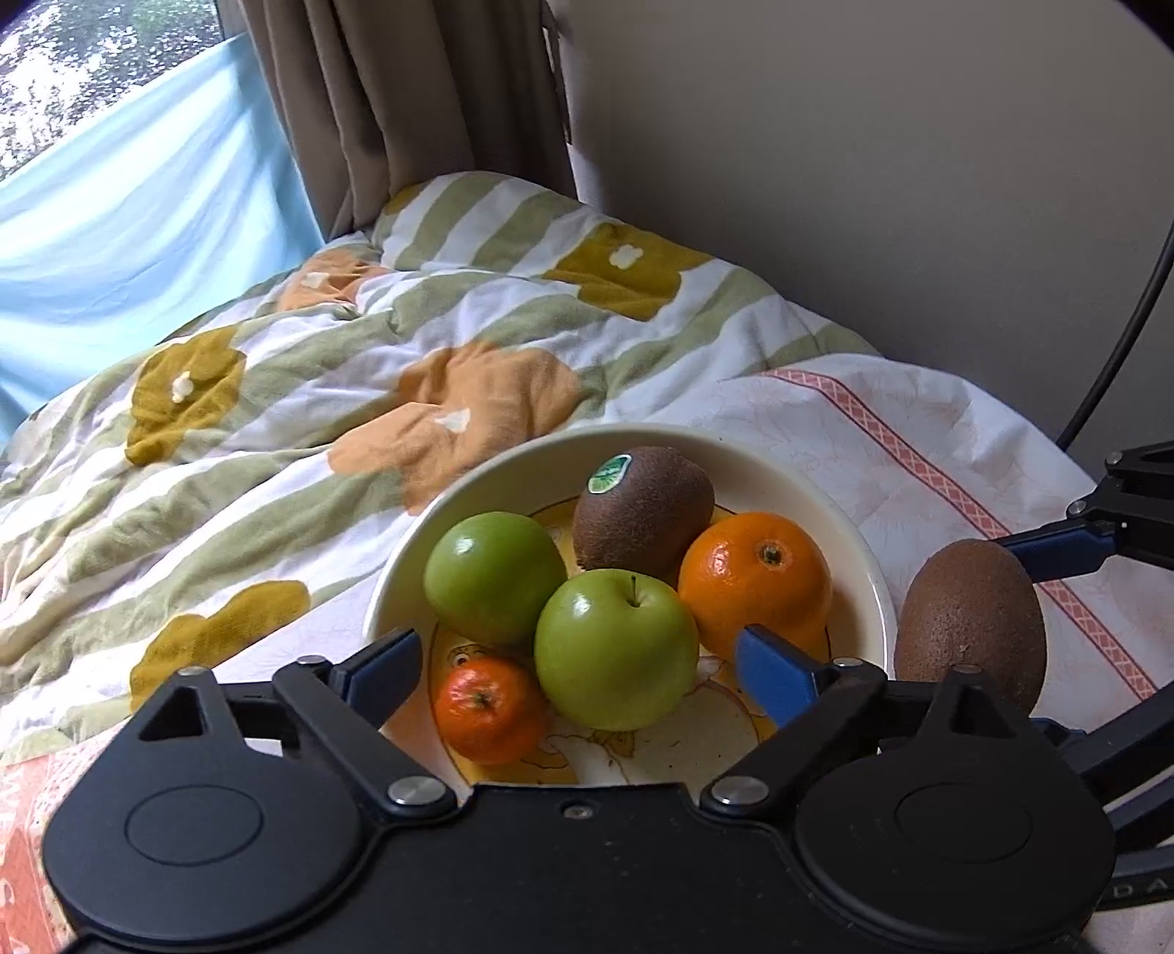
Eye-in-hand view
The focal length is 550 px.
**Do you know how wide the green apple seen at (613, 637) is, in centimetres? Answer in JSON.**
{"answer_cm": 5.4}

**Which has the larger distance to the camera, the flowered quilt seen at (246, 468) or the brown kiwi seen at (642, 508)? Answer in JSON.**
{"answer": "flowered quilt"}

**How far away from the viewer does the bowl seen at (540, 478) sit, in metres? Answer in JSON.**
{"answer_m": 0.252}

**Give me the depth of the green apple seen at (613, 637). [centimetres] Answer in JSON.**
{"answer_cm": 16.5}

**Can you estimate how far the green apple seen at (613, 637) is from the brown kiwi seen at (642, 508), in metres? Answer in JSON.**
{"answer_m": 0.062}

